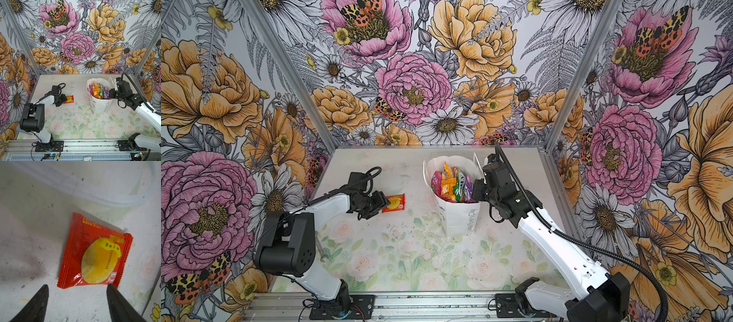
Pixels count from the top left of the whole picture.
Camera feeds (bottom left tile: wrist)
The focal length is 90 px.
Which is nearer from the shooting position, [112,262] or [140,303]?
[112,262]

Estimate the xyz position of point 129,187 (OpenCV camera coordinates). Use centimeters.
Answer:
(7.4, -7.7, 13.6)

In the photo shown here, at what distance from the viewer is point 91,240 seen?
108mm

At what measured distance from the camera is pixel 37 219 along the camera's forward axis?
91 millimetres

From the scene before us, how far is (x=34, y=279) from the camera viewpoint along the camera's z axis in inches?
4.07

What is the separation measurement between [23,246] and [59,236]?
37 millimetres

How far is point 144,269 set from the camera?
21.0 cm

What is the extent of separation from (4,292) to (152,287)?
12.42 inches

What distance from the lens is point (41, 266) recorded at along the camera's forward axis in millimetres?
104

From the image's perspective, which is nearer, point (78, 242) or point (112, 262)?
point (78, 242)

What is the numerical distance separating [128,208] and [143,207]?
1.58 inches

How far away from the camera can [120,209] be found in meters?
0.137

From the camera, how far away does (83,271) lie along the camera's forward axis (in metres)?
0.110

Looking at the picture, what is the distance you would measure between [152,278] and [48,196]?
0.289m

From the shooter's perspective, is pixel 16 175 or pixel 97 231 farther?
pixel 97 231

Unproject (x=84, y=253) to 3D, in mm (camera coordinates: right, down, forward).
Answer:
(5, 13, 107)

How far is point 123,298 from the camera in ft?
0.251

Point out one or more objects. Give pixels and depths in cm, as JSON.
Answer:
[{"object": "red packet", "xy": [75, 247], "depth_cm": 10.5}]
